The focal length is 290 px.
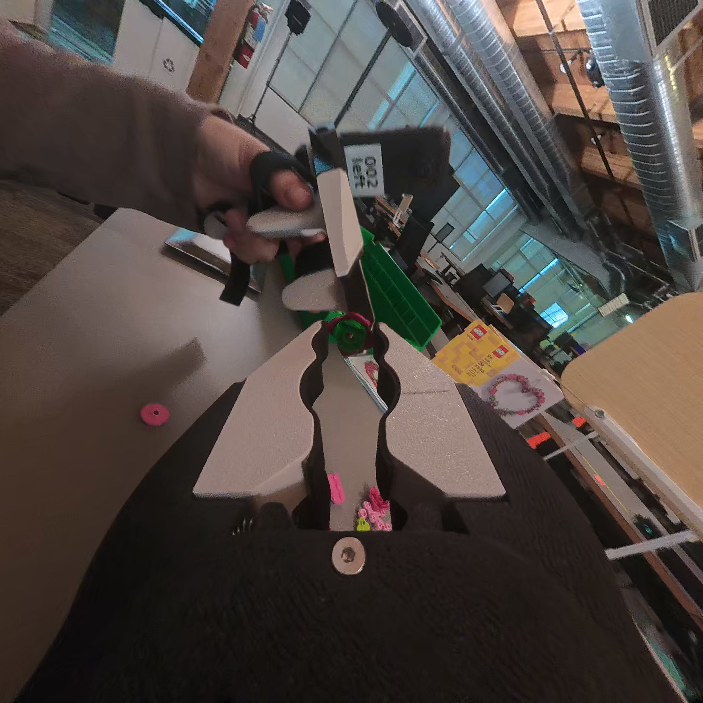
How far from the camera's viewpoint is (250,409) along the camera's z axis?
0.085 metres

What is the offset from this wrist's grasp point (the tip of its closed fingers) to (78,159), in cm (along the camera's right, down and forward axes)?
(-17.9, -11.2, 4.0)

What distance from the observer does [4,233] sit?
1.068m

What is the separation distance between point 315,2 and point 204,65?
4.605 meters

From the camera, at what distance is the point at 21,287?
980 millimetres

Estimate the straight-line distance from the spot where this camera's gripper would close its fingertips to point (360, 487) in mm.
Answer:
178

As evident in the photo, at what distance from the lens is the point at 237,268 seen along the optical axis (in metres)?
0.247

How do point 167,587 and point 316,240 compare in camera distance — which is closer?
point 167,587

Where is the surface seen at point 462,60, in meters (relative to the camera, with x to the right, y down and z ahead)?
(1.594, -4.165, 4.218)

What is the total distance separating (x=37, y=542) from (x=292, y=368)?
0.468 ft

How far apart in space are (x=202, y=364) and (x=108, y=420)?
0.266 ft

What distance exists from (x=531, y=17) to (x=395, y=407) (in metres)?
5.551

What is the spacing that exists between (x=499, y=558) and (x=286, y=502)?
0.148ft

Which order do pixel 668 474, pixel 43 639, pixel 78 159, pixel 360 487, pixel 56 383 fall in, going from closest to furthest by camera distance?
pixel 43 639, pixel 56 383, pixel 78 159, pixel 360 487, pixel 668 474

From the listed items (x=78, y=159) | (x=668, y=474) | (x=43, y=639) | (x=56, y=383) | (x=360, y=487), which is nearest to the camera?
(x=43, y=639)

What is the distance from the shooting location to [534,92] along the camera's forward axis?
405.2 centimetres

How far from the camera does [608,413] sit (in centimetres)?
41.6

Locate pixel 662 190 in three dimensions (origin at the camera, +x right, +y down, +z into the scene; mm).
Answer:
(3133, -1617, 2970)

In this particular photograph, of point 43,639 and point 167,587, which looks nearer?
point 167,587

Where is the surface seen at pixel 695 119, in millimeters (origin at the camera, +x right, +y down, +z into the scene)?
(3397, -2292, 2909)

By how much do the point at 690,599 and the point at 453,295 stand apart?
2.229 metres

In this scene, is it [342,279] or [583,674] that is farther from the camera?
[342,279]

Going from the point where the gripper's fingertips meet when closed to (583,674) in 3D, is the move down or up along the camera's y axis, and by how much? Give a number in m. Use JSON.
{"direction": "down", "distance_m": 0.056}

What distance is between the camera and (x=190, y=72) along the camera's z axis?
2.743 m

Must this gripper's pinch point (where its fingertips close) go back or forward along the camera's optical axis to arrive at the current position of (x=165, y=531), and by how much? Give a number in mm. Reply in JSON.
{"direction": "back", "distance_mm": 96}

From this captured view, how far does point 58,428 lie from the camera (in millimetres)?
160

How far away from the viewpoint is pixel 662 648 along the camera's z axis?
1632mm
